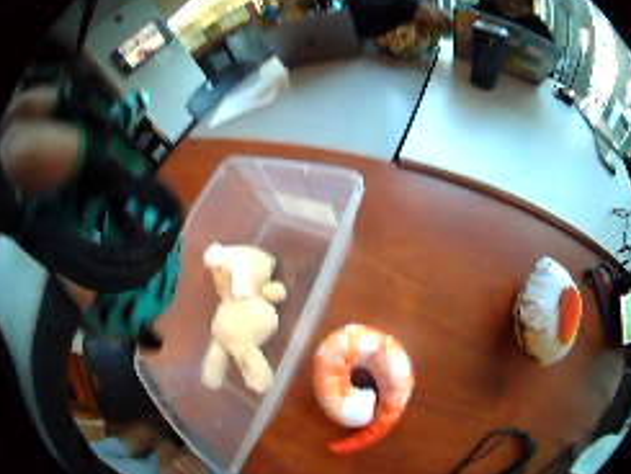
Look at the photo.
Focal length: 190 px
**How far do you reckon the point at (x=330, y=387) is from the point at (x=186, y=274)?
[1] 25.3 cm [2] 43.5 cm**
1

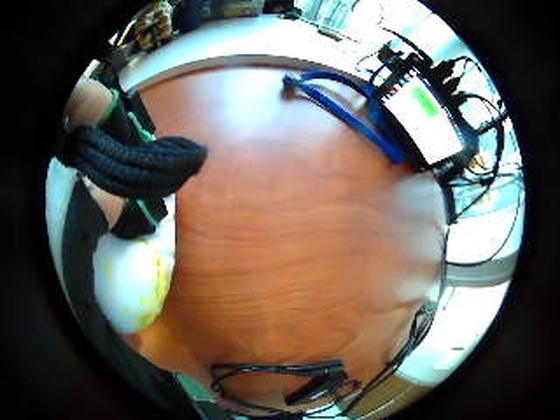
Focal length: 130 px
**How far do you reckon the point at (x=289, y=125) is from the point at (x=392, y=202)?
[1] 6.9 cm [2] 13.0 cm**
2

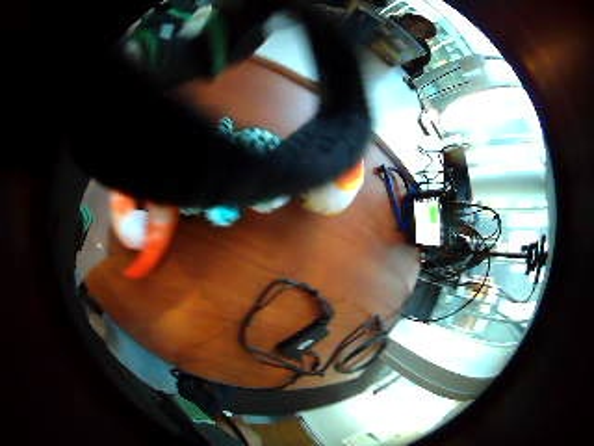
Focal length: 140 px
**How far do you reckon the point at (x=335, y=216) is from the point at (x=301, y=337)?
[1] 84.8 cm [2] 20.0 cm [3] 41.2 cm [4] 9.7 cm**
2

